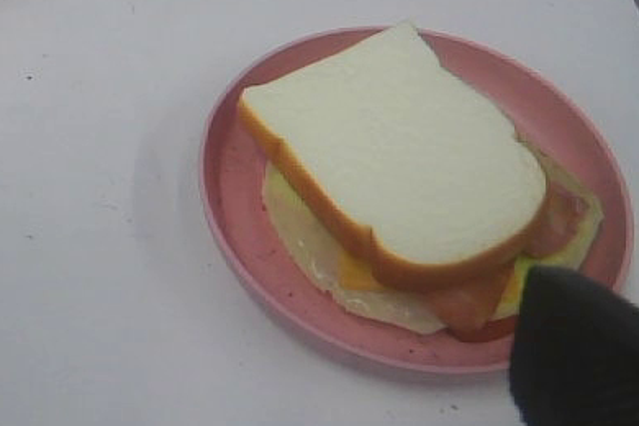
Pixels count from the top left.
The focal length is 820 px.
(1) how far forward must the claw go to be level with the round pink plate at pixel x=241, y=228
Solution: 10.4 inches more.
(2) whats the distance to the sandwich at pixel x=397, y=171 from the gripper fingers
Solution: Something like 10.6 inches.
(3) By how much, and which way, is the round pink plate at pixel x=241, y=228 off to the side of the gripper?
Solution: Looks like 1.0 inches to the right.
